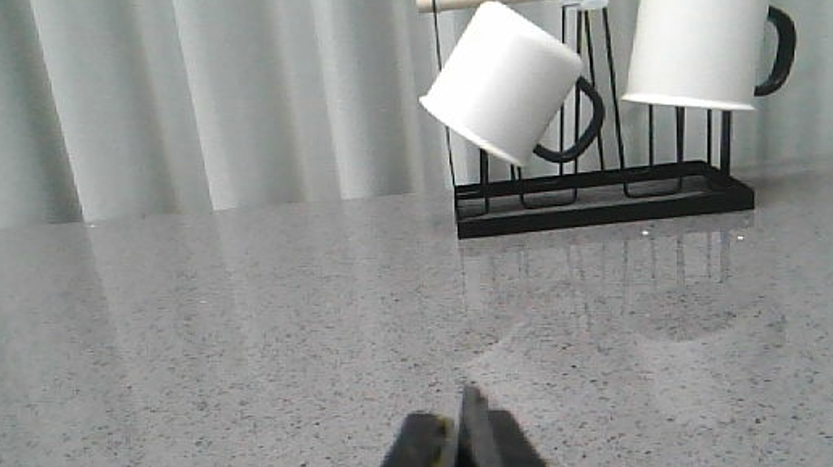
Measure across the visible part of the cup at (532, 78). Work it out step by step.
Real size ≈ 8.7 cm
Opposite edges: (485, 149), (558, 41)
Size in the image = sqrt((558 - 485)^2 + (149 - 41)^2) = 130 px
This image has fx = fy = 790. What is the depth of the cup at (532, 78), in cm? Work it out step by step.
Depth = focal length * real size / size in the image = 790 * 8.7 / 130 = 52.9 cm
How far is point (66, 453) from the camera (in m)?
0.351
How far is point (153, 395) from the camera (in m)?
0.398
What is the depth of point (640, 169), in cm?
71.3
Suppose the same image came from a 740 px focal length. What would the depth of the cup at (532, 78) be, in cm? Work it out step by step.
Depth = focal length * real size / size in the image = 740 * 8.7 / 130 = 49.5 cm
